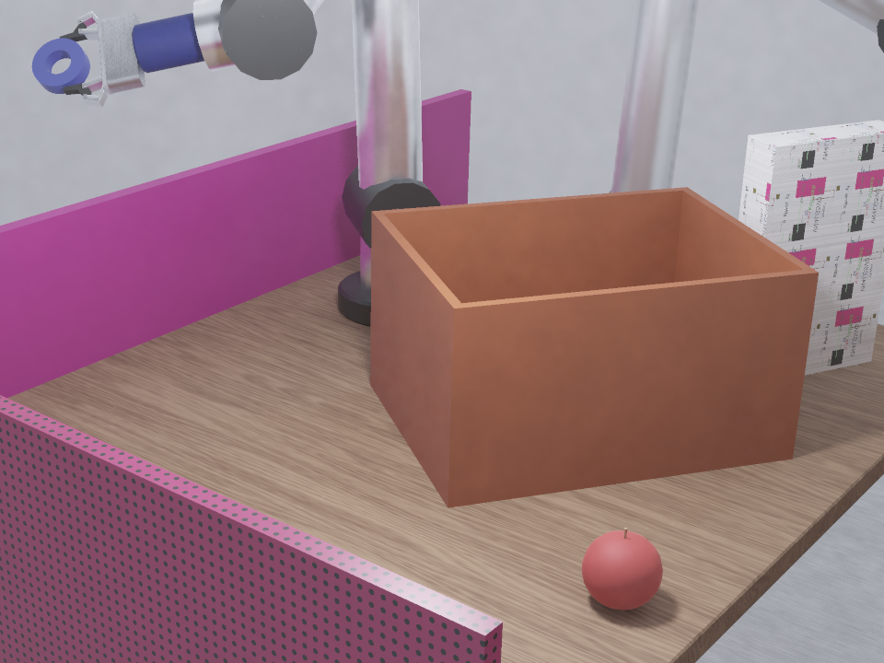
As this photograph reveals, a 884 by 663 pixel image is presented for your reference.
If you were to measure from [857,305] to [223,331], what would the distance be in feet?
2.638

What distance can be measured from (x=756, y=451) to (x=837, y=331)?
11.59 inches

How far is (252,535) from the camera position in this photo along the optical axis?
103.4 cm

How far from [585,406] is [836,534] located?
1620 millimetres

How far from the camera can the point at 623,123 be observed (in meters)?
1.856

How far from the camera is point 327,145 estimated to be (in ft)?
6.567

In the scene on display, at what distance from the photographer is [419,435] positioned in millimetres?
1531

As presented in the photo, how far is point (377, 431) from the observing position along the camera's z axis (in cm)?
160.7

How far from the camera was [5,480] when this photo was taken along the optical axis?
1219 millimetres

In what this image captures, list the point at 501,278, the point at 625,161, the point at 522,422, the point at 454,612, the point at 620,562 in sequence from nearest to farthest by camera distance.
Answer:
the point at 454,612 → the point at 620,562 → the point at 522,422 → the point at 501,278 → the point at 625,161

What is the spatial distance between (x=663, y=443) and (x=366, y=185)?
559 mm

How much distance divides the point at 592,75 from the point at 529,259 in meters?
2.527

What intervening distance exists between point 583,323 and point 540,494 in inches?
7.57

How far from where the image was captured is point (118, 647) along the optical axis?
46.86 inches

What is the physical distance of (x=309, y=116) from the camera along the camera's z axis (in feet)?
13.598

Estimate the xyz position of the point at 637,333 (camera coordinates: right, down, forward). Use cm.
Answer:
(19.8, 0.2, 144.5)

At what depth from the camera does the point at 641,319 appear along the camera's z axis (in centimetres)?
143.9

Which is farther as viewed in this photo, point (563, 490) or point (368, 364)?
point (368, 364)

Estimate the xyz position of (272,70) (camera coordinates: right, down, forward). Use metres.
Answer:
(-0.195, -0.300, 1.641)

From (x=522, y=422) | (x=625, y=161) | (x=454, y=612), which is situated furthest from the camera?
(x=625, y=161)

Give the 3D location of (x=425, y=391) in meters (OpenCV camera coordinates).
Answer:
(-0.017, 0.063, 1.490)

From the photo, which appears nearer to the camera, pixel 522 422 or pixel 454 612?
pixel 454 612
